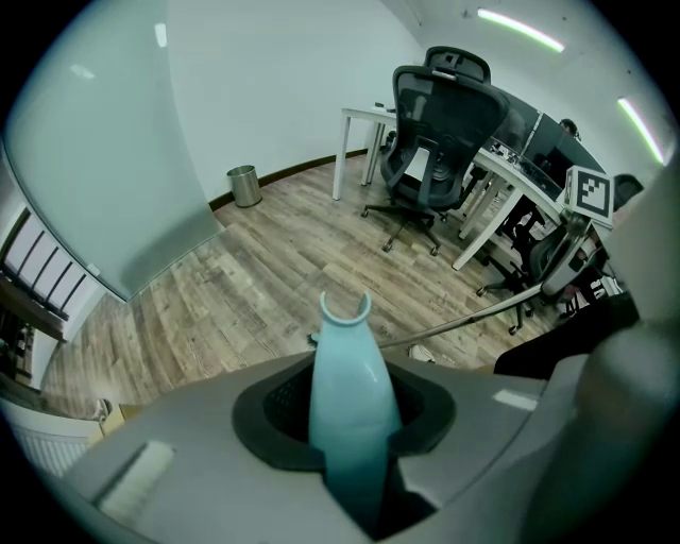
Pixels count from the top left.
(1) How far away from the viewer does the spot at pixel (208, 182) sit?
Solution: 37.6 in.
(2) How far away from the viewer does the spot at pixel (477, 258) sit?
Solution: 45.2 in.
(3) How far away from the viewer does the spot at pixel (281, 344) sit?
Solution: 25.3 in.
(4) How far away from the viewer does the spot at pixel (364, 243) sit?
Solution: 41.7 in.
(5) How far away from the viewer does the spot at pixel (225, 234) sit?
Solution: 38.8 in.
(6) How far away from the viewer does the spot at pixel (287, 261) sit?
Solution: 35.6 in.
